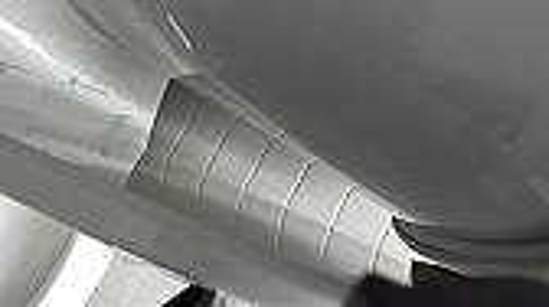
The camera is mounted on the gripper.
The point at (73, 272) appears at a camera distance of 0.409 metres.
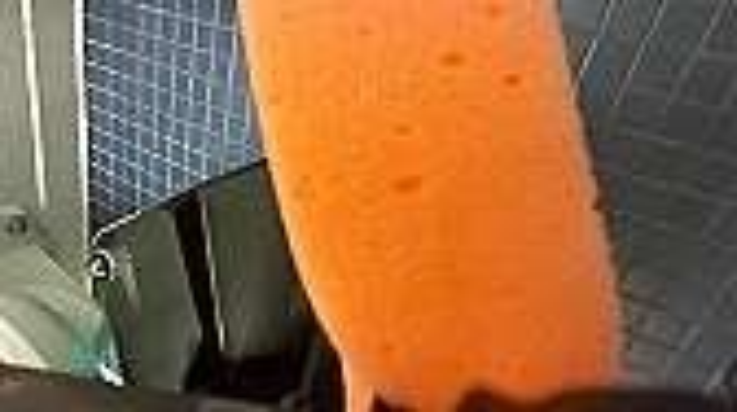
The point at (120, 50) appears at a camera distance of 0.859 metres.
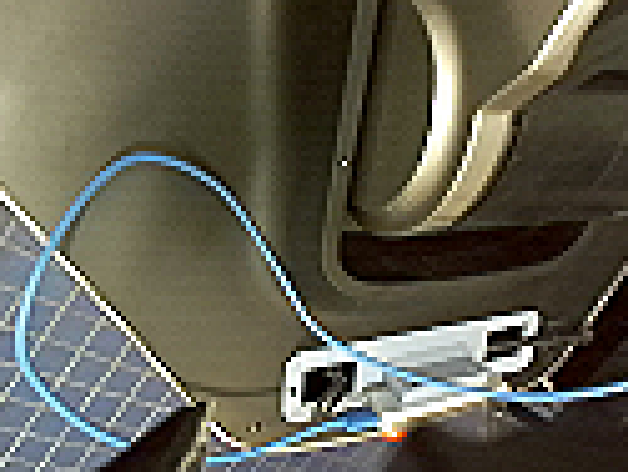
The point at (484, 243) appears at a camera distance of 0.337 metres.
